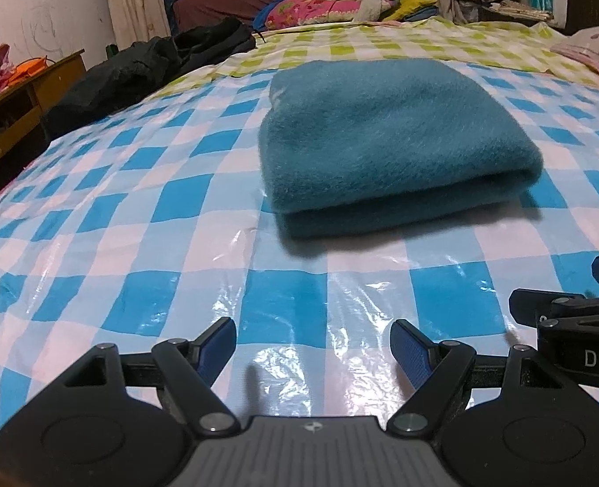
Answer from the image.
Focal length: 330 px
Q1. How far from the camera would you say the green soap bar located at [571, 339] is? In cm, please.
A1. Not in frame.

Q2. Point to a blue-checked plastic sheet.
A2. [134, 215]

